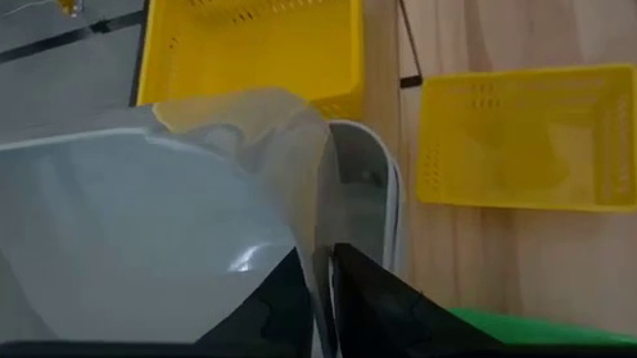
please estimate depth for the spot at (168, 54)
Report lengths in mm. about 311 mm
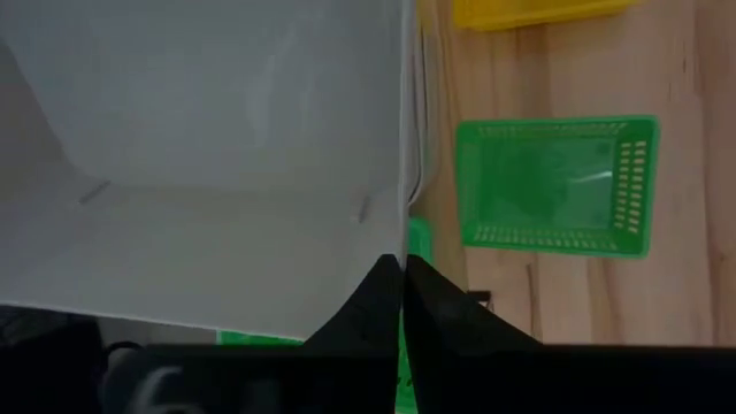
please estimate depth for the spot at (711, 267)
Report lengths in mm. about 316 mm
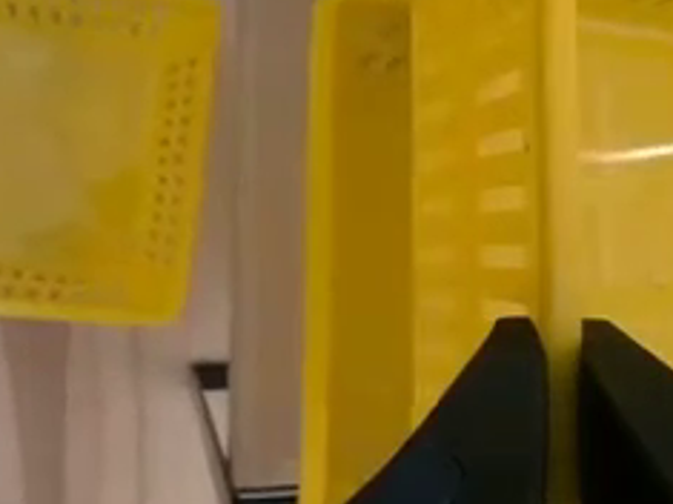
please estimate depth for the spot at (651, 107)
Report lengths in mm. about 200 mm
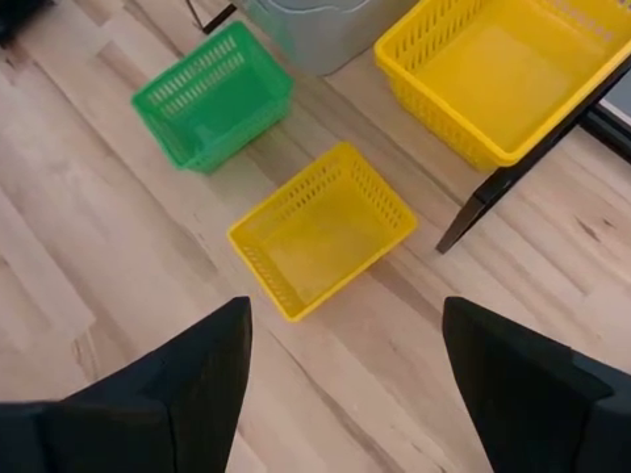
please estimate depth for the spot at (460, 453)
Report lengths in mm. about 398 mm
